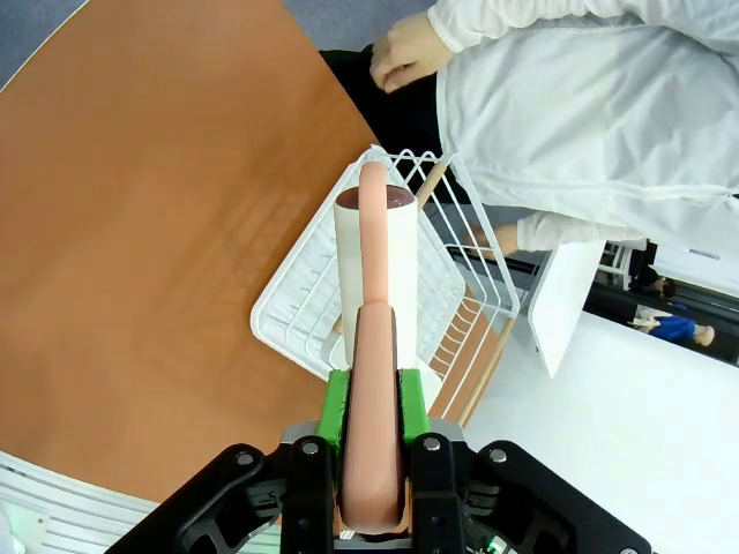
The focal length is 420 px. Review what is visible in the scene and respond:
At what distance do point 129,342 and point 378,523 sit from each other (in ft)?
1.278

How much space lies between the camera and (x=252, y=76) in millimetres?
422

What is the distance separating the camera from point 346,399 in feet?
0.436

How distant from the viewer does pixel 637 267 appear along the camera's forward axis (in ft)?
12.203

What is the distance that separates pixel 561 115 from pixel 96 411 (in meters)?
0.710

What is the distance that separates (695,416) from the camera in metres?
1.155

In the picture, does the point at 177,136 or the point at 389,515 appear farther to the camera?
the point at 177,136

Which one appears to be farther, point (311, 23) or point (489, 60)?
point (311, 23)

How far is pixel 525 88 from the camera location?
0.546 m

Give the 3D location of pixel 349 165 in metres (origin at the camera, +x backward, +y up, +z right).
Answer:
(-0.562, 0.163, -0.026)

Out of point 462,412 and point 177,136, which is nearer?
point 177,136

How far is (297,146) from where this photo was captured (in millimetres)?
494

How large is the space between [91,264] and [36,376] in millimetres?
130

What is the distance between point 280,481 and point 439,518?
0.140 feet

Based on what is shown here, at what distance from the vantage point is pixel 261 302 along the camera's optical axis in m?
0.493

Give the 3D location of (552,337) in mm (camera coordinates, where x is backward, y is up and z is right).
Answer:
(-1345, -185, 636)

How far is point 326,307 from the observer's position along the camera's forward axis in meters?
0.590

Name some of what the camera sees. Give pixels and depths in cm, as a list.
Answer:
- lint roller (374, 266): 17.5 cm
